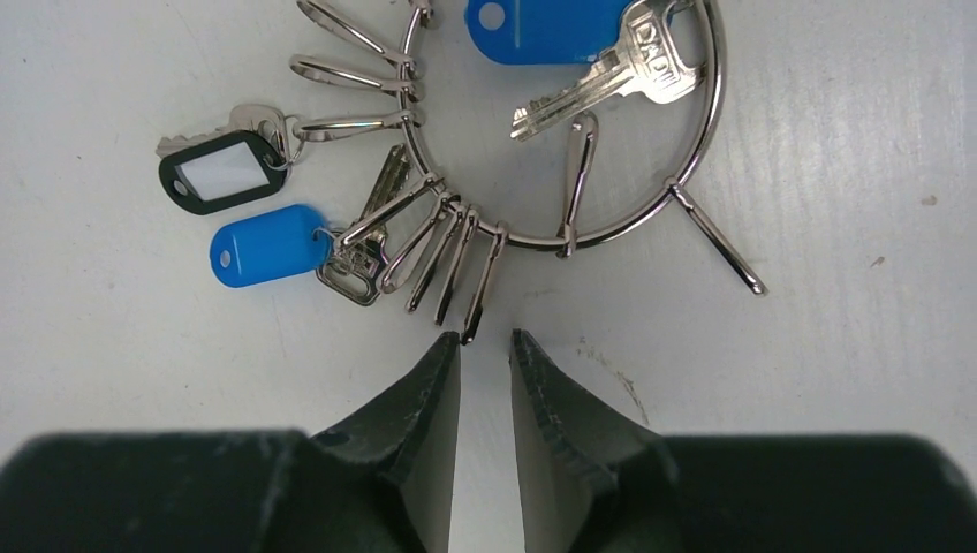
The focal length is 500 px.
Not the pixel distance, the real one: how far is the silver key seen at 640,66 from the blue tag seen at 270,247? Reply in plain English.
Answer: Somewhere around 12.4cm.
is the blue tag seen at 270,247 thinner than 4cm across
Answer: yes
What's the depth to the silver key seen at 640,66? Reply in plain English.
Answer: Roughly 12.3cm.
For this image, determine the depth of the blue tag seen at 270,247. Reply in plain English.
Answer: The blue tag seen at 270,247 sits about 16.2cm away.
